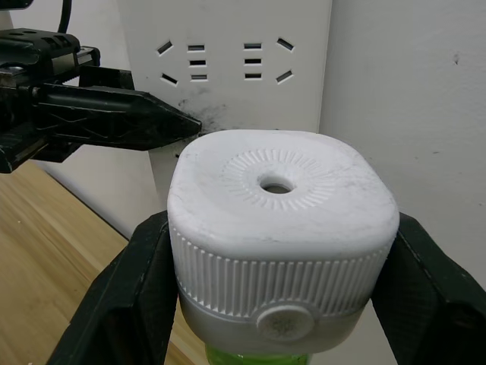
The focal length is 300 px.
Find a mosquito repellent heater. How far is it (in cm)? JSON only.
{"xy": [276, 228], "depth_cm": 6.2}
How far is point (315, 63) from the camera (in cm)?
13.3
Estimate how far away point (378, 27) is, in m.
0.141
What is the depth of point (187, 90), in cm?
13.5
